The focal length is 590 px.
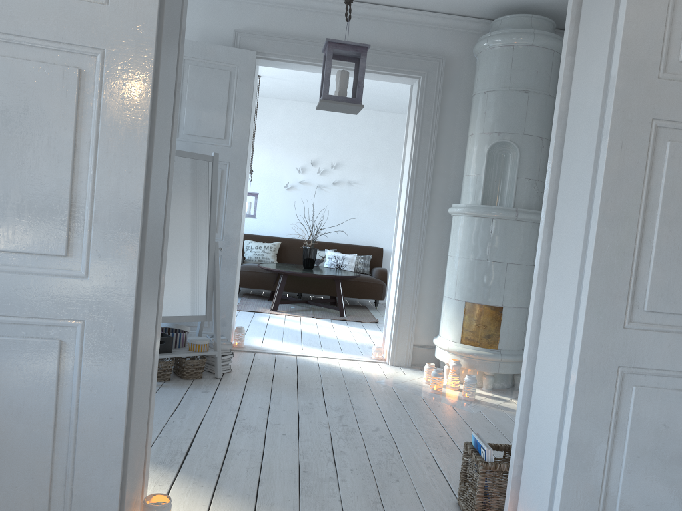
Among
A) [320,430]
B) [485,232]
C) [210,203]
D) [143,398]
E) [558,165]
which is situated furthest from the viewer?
[485,232]

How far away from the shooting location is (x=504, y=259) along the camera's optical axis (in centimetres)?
423

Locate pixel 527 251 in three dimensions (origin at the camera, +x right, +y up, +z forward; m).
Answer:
(1.35, 0.10, 4.26)

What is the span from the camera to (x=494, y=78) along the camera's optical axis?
4.28 m

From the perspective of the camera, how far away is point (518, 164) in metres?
4.23

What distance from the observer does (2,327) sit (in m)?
1.55

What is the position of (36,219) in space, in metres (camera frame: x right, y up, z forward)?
(-0.79, 0.12, 1.54)

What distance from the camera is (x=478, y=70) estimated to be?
4.44 m

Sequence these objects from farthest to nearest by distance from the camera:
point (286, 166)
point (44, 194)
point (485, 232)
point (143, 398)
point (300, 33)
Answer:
1. point (286, 166)
2. point (300, 33)
3. point (485, 232)
4. point (143, 398)
5. point (44, 194)

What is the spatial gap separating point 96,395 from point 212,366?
2451mm

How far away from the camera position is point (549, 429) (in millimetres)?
1882

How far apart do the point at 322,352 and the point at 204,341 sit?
1.34 metres

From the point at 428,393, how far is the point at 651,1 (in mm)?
2934

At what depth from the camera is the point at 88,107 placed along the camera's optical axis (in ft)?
5.08

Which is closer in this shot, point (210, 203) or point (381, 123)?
point (210, 203)

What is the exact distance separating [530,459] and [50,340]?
1545 millimetres

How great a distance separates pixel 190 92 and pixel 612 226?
11.6ft

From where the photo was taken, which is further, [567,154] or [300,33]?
[300,33]

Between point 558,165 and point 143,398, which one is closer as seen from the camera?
point 143,398

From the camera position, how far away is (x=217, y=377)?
3.91 metres

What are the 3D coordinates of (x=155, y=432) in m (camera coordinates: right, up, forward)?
(-0.91, -0.81, 2.88)

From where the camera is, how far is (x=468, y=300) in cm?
433

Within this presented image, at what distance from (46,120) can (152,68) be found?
0.99 ft
